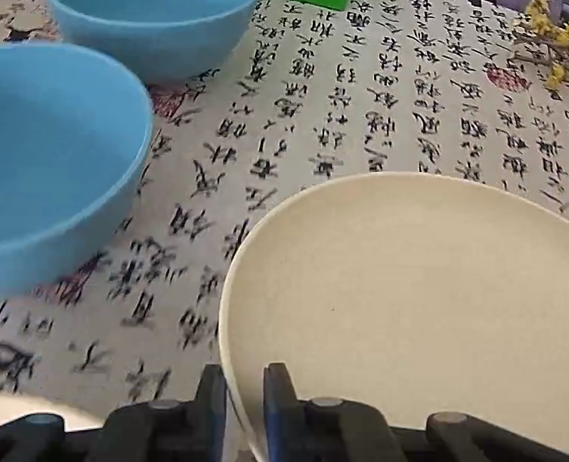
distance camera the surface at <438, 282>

8.8 inches.

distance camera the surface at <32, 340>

9.4 inches.

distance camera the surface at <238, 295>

6.9 inches.

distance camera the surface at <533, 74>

18.7 inches.

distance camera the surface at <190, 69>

13.6 inches.

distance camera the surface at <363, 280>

8.4 inches.

